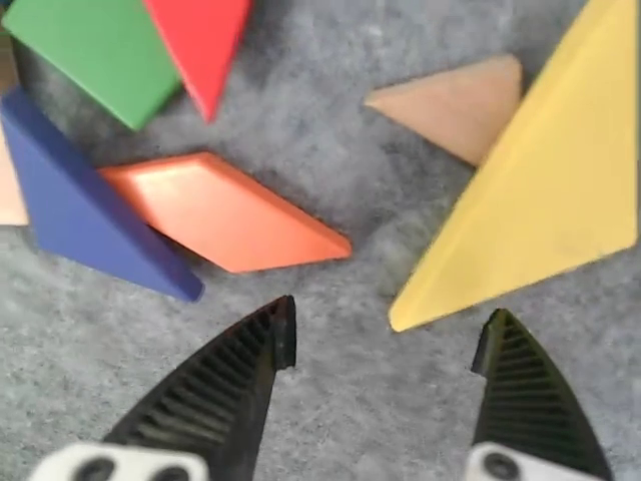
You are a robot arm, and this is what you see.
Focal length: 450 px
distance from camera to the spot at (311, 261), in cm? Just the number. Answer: 13.0
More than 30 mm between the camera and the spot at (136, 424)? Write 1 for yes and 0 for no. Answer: 1
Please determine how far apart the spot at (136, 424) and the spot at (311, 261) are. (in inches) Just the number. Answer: 2.5
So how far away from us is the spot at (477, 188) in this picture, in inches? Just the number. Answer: 4.6
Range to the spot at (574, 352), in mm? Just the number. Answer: 152
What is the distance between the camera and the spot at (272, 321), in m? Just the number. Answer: 0.113
